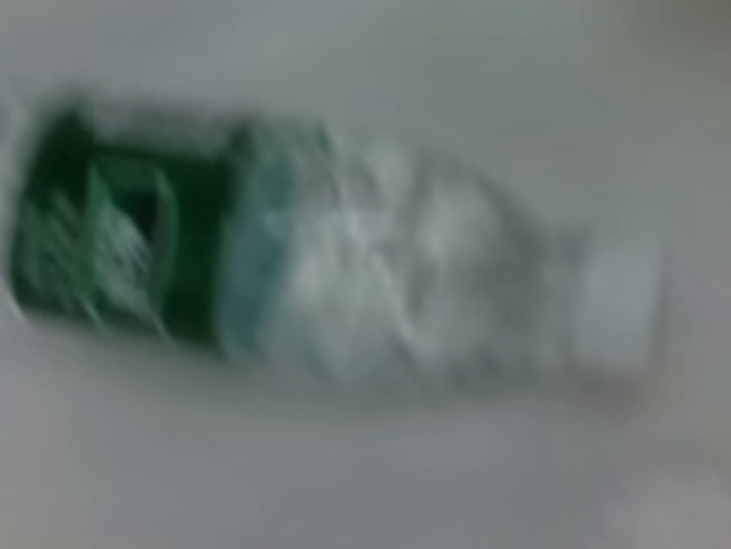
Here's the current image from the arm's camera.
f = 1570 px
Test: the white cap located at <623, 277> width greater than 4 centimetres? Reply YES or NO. NO
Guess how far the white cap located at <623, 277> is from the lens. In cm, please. 39.0 centimetres or so.
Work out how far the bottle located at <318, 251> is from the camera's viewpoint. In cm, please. Somewhere near 36.6 centimetres.
